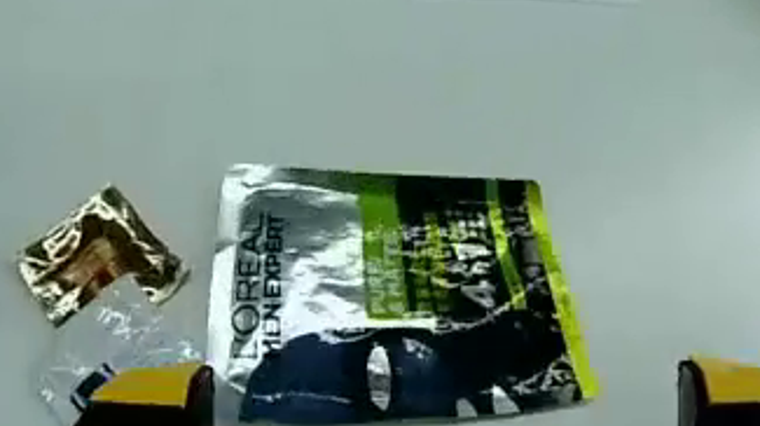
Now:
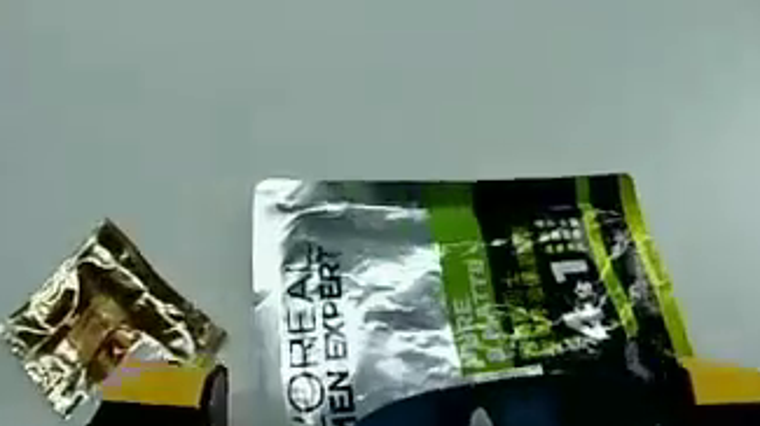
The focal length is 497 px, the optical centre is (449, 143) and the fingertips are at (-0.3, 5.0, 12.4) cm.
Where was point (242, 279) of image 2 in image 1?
[209, 233]
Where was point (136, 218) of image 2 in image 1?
[133, 185]
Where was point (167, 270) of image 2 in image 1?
[152, 224]
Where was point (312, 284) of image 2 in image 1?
[260, 240]
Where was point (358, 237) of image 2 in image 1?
[301, 210]
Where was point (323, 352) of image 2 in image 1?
[262, 291]
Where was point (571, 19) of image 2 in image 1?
[511, 52]
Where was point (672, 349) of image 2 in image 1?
[558, 326]
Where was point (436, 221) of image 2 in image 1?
[363, 203]
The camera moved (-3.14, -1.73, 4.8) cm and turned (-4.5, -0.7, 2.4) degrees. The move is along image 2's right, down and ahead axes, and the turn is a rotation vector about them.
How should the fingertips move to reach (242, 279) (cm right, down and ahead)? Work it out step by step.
Same point in image 1: (209, 233)
Lens distortion: noticeable, but triangulation still works here
With the camera's turn undone = (209, 233) rotated by (4.5, 0.7, -2.4) degrees = (222, 202)
Shift in y = 202 − 279 = -77 px
Pixels from centre = 202 − 143 = 59 px
Depth = (focal length × move down − pixels from centre × move ahead) ÷ shift = (497 × (-1.73) − 59 × 4.8) ÷ (-77) = (-859.81 − 283.2) ÷ (-77) = -1143.01 ÷ (-77) = 14.8 cm
Right of the camera ≈ -6.8 cm
Down from the camera ≈ 4.5 cm
Offset = (right, down, depth) − fingertips = (-6.8, 4.5, 14.8) − (-0.3, 5.0, 12.4) = (-6.5, -0.5, 2.4) cm
Between the fingers? no
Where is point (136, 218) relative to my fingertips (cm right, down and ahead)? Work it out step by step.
Same point in image 1: (133, 185)
Lens distortion: noticeable, but triangulation still works here
With the camera's turn undone = (133, 185) rotated by (4.5, 0.7, -2.4) degrees = (144, 159)
Shift in y = 159 − 218 = -59 px
Pixels from centre = 159 − 143 = 16 px
Depth = (focal length × move down − pixels from centre × move ahead) ÷ shift = (497 × (-1.73) − 16 × 4.8) ÷ (-59) = (-859.81 − 76.8) ÷ (-59) = -936.61 ÷ (-59) = 15.9 cm
Right of the camera ≈ -11.8 cm
Down from the camera ≈ 2.9 cm
Offset = (right, down, depth) − fingertips = (-11.8, 2.9, 15.9) − (-0.3, 5.0, 12.4) = (-11.5, -2.1, 3.5) cm
Between the fingers? no
